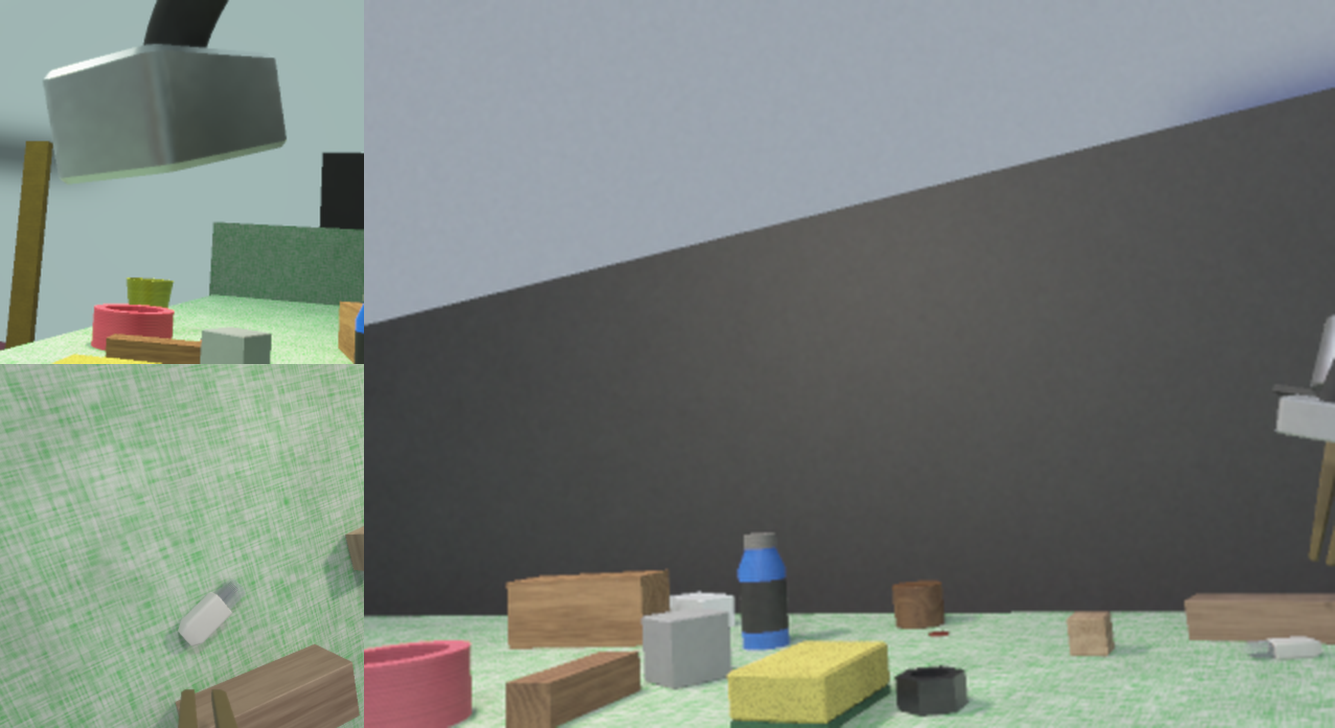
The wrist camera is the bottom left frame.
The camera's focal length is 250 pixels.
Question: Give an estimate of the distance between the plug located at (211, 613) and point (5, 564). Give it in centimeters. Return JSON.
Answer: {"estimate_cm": 11}

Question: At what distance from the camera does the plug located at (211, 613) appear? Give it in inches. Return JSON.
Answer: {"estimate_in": 6}

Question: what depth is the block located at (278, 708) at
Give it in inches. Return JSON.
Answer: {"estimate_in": 5}

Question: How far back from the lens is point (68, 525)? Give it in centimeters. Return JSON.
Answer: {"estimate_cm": 13}

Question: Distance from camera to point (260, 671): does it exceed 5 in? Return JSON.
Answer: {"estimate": true}

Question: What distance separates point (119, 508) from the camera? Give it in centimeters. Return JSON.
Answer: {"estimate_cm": 14}

